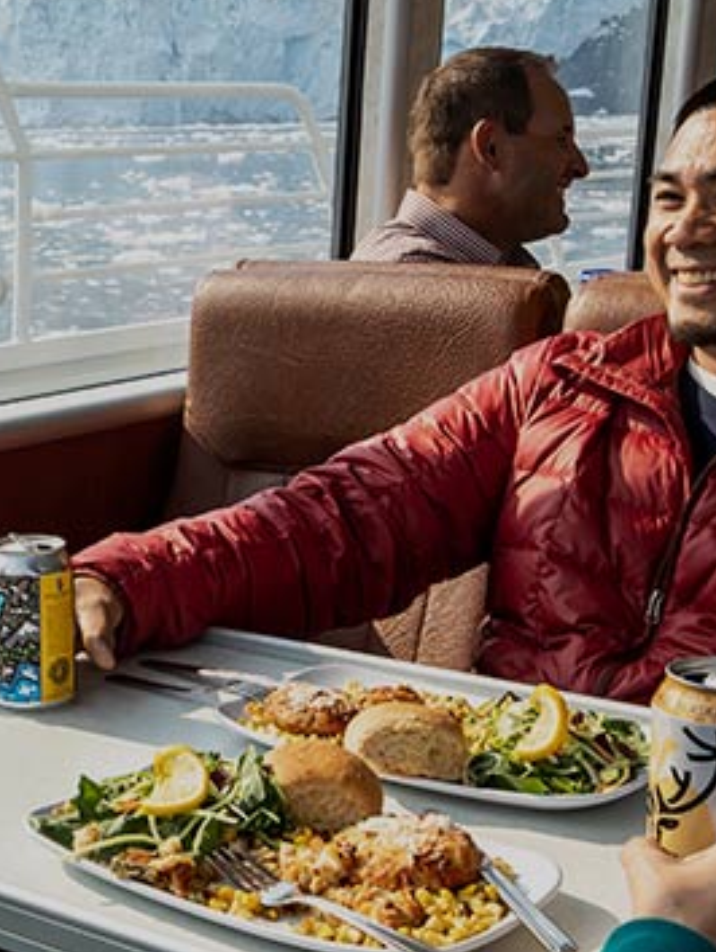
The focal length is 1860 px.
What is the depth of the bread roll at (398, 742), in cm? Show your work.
Opposite edges: (344, 736), (468, 744)
Physical span across the line of sight ≈ 11.0 cm
Span in pixels = √((468 - 344)² + (744 - 736)²) = 124 px
Distance = focal length · physical span / span in pixels = 1860 · 11.0 / 124 = 165.0 cm
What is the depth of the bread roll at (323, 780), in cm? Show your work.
Opposite edges: (274, 784), (381, 785)
Physical span across the line of sight ≈ 8.9 cm
Span in pixels = √((381 - 274)² + (785 - 784)²) = 107 px
Distance = focal length · physical span / span in pixels = 1860 · 8.9 / 107 = 154.7 cm
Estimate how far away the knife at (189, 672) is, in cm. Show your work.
Opposite edges: (132, 662), (271, 687)
Physical span across the line of sight ≈ 15.2 cm
Span in pixels = √((271 - 132)² + (687 - 662)²) = 141 px
Distance = focal length · physical span / span in pixels = 1860 · 15.2 / 141 = 200.5 cm
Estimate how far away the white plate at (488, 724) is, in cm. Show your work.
Opposite edges: (220, 713), (648, 759)
Physical span across the line of sight ≈ 37.5 cm
Span in pixels = √((648 - 220)² + (759 - 713)²) = 430 px
Distance = focal length · physical span / span in pixels = 1860 · 37.5 / 430 = 162.2 cm
